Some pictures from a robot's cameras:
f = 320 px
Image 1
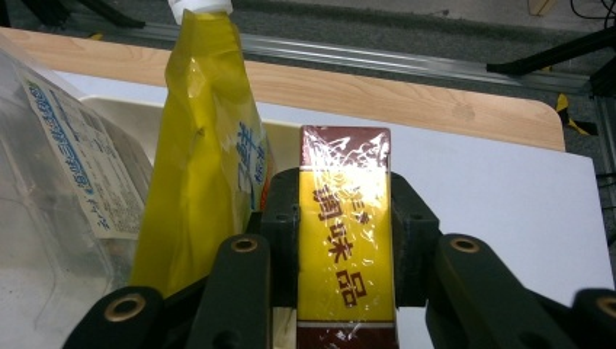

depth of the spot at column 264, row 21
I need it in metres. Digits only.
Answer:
1.247
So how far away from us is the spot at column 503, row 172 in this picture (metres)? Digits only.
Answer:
0.295
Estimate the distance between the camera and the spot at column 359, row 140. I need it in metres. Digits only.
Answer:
0.089
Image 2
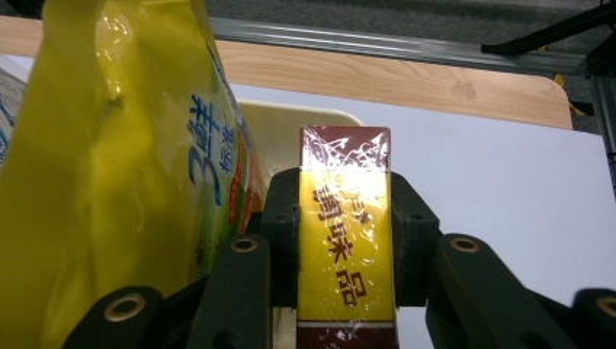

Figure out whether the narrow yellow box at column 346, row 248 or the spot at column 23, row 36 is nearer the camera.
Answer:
narrow yellow box at column 346, row 248
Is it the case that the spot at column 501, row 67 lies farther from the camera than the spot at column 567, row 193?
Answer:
yes
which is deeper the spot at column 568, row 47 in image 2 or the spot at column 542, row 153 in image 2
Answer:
spot at column 568, row 47 in image 2
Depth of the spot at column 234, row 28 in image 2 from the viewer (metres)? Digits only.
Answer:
1.144
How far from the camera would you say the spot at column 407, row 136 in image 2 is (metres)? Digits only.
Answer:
0.283
